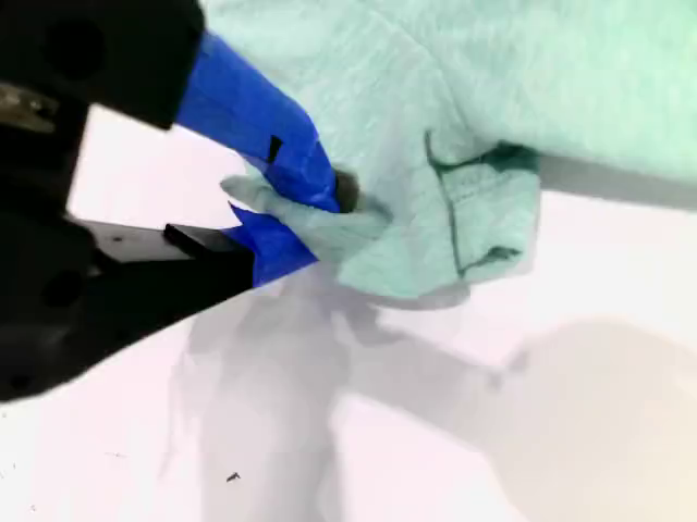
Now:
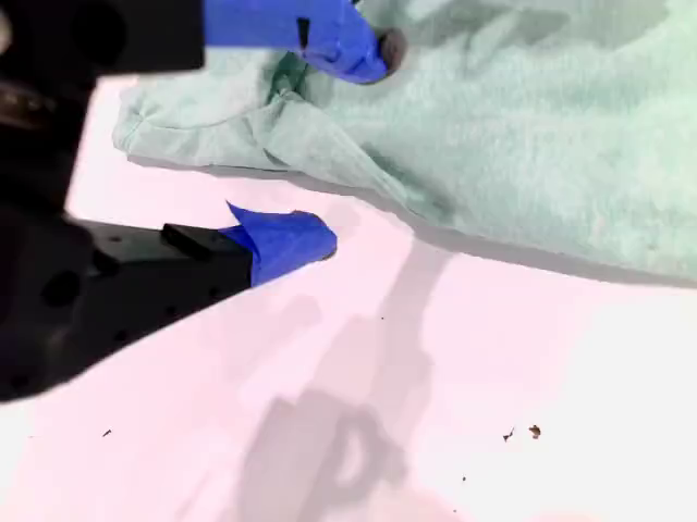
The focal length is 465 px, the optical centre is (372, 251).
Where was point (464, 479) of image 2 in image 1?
out of view
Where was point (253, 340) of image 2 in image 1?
[585, 404]
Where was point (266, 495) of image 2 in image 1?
out of view
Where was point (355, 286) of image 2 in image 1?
out of view
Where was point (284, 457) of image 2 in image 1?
out of view
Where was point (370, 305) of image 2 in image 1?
out of view
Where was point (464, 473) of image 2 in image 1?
out of view
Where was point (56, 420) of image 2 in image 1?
[192, 456]
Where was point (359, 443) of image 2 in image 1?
out of view
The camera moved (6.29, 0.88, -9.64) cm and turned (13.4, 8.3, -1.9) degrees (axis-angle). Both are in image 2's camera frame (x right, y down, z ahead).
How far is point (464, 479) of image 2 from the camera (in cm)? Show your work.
Same point in image 1: out of view, so can't triangulate
Estimated depth ≈ 12.2 cm
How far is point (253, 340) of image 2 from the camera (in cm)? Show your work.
Same point in image 1: (585, 404)
Lens distortion: too large to triangulate
Estimated depth ≈ 16.5 cm
